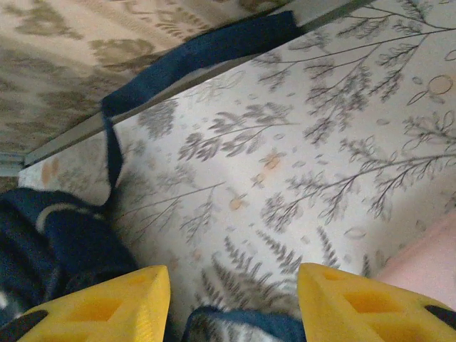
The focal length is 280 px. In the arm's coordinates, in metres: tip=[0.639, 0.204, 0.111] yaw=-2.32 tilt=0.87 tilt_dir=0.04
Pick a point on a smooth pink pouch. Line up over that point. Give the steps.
Smooth pink pouch: at (420, 271)
Going straight down, the gripper lands at: (329, 246)
Offset right in the image ≈ 0.044 m
Offset up in the image ≈ -0.009 m
Image right, in the arm's axes = (cos(yaw), sin(yaw)) = (cos(-2.32), sin(-2.32)) = (-0.681, -0.732)
Image up, in the arm's axes = (-sin(yaw), cos(yaw)) = (0.732, -0.681)
Move = offset right × image right + offset up × image up = 0.044 × (-0.681, -0.732) + (-0.009) × (0.732, -0.681) = (-0.037, -0.026) m
New position = tip + move = (0.639, 0.204) + (-0.037, -0.026) = (0.602, 0.178) m
Distance to move = √((-0.037)² + (-0.026)²) = 0.045 m
Already lined up (within 0.02 m)? 0.045 ≥ 0.02, so no
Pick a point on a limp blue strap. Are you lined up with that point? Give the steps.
Limp blue strap: at (192, 50)
Going straight down, the gripper lands at: (329, 246)
Offset right in the image ≈ -0.106 m
Offset up in the image ≈ 0.158 m
Image right, in the arm's axes = (cos(yaw), sin(yaw)) = (cos(-2.32), sin(-2.32)) = (-0.681, -0.732)
Image up, in the arm's axes = (-sin(yaw), cos(yaw)) = (0.732, -0.681)
Move = offset right × image right + offset up × image up = -0.106 × (-0.681, -0.732) + 0.158 × (0.732, -0.681) = (0.188, -0.030) m
New position = tip + move = (0.639, 0.204) + (0.188, -0.030) = (0.827, 0.174) m
Distance to move = √(0.188² + (-0.030)²) = 0.190 m
Lined up (within 0.02 m)? 0.190 ≥ 0.02, so no
